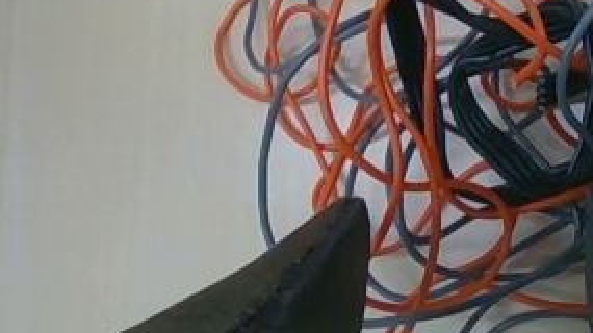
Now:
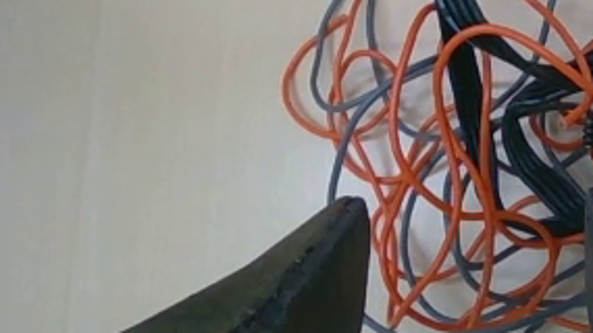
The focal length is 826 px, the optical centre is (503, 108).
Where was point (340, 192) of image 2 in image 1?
[280, 160]
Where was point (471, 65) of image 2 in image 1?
[413, 20]
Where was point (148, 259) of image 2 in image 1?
[77, 235]
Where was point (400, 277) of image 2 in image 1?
hidden
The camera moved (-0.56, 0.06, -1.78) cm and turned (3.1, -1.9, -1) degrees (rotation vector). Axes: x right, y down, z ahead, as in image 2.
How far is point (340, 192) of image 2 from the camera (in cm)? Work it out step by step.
Match in image 1: (280, 160)
Lens distortion: small
Without the rotation = (280, 160) rotated by (-3.1, 1.9, 1) degrees = (307, 201)
Parallax in x = 307 - 340 = -33 px
Pixels from centre = 307 - 503 = -196 px
Depth = (focal length * move right - pixels from centre * move ahead) / parallax = (826 * (-0.56) - (-196) * (-1.78)) / (-33) = (-462.56 - 348.88) / (-33) = -811.44 / (-33) = 24.6 cm
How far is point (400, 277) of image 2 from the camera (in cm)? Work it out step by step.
Match in image 1: hidden, so can't triangulate
Estimated depth ≈ 22.8 cm
